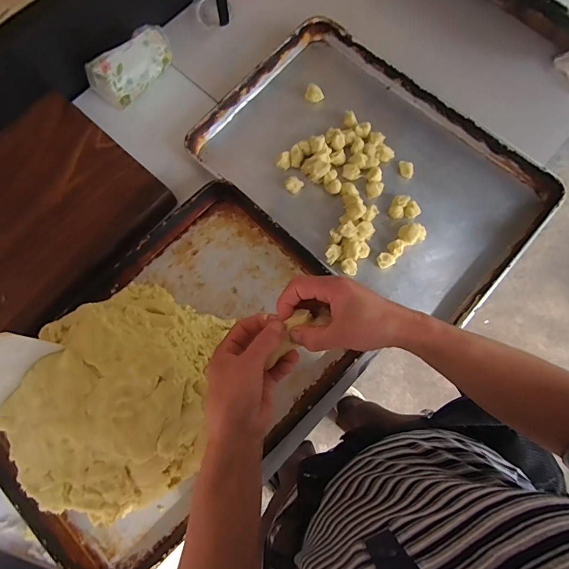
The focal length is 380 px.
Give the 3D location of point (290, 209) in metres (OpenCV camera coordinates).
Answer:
(0.010, -0.141, 0.736)

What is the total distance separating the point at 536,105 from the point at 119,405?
1038mm

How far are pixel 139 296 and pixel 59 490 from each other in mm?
276

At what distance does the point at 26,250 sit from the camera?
680mm

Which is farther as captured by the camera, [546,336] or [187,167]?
[546,336]

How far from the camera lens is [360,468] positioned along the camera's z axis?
0.401 metres

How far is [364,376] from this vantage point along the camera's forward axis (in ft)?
4.636

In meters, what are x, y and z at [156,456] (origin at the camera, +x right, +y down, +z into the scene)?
(-0.157, 0.211, 0.460)

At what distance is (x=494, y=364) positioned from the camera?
35.6 cm

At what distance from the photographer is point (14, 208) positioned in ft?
2.282

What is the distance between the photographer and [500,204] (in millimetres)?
763

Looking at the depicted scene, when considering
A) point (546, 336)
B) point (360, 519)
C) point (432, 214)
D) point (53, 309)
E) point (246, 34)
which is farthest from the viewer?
point (546, 336)

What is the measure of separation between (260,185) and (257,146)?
0.101 m

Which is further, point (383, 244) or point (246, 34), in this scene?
point (246, 34)

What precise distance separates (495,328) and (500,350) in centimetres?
124.4

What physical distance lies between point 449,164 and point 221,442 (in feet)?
2.290

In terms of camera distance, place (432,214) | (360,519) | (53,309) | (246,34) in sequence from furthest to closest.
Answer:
(246,34) → (432,214) → (53,309) → (360,519)

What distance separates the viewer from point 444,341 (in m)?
0.360

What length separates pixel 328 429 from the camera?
1.367m

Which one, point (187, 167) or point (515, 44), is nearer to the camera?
point (187, 167)

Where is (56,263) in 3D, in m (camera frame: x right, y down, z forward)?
(-0.403, -0.035, 0.677)

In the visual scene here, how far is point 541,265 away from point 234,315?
4.702ft

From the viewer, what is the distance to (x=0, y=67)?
711mm
